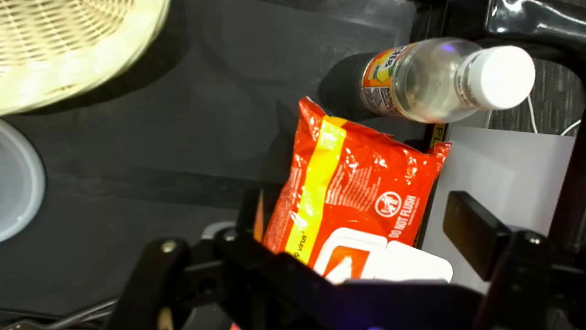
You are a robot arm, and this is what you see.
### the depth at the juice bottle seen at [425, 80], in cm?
22.8 centimeters

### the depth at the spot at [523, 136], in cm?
35.6 centimeters

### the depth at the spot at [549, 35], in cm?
26.2 centimeters

